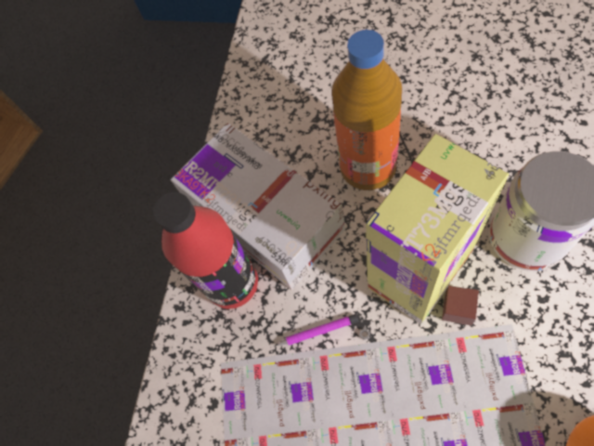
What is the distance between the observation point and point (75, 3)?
2.16 metres

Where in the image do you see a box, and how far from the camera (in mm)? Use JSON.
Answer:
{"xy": [263, 203], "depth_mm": 551}

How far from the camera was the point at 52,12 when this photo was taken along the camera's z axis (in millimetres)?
2157

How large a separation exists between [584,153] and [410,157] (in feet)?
0.62

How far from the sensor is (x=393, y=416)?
516 millimetres

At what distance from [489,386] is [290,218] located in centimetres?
25.1

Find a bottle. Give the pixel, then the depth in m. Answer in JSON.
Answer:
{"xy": [205, 251], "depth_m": 0.449}

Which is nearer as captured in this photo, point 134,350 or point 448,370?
point 448,370

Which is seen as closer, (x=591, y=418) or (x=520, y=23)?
(x=591, y=418)

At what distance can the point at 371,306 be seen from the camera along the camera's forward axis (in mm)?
561

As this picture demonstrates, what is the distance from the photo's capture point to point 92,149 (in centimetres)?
186.4

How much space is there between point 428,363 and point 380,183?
20.0 cm

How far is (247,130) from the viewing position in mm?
668

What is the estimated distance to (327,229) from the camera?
21.66 inches

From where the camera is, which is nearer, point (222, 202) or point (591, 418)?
point (591, 418)

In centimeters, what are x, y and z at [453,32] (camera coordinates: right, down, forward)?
(19.9, -24.3, 68.7)

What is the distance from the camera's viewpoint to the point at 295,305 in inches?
22.53

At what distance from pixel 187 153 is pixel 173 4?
59.4cm

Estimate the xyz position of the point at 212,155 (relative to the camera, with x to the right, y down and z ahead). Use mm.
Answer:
(-92, -73, 582)
